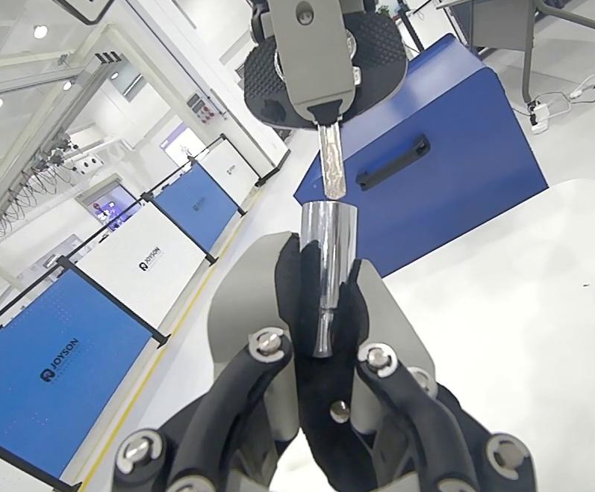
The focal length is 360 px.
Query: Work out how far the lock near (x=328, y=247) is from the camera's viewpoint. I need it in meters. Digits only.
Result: 0.13
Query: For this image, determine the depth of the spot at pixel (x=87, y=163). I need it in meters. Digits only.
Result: 5.92
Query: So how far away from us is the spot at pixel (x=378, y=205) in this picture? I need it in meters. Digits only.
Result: 0.69
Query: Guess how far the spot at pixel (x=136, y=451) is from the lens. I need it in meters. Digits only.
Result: 0.07
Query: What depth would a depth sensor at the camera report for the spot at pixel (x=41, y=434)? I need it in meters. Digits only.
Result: 2.79
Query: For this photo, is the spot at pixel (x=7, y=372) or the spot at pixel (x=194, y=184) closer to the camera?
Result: spot at pixel (x=7, y=372)
